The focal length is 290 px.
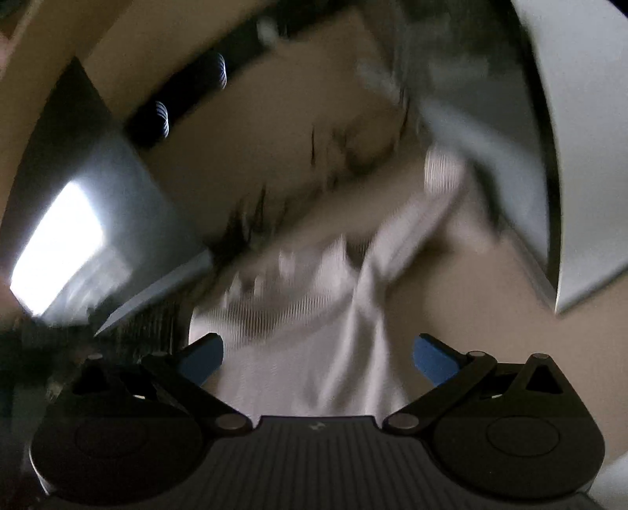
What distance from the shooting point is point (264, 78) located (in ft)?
1.336

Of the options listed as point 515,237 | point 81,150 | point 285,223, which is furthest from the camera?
point 285,223

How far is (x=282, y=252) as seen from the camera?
1.725ft

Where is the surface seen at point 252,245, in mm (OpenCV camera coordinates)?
(-124, -47, 573)

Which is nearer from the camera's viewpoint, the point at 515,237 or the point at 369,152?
the point at 515,237

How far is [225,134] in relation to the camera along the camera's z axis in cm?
47.6

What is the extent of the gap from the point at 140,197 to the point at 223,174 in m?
0.208

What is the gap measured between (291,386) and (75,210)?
44.7 cm

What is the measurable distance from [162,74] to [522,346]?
25.36 inches

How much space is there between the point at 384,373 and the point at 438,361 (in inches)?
6.94

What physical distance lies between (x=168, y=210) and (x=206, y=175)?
0.200 m

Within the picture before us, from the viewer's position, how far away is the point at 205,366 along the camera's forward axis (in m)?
0.104

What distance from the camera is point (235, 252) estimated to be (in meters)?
0.590

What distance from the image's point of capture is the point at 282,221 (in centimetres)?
57.7

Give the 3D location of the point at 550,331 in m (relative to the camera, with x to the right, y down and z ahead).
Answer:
(0.212, 0.056, 0.196)

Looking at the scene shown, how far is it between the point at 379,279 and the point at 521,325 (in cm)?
16.5

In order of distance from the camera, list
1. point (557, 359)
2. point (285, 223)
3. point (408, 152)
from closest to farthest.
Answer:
point (557, 359) < point (408, 152) < point (285, 223)

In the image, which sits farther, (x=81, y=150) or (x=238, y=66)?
(x=238, y=66)

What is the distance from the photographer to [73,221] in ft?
1.243

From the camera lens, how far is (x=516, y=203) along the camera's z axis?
0.196m

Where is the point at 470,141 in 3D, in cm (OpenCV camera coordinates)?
(15.9, -13.1, 24.8)

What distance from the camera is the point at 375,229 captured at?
1.406ft

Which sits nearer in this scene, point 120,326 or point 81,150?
point 81,150
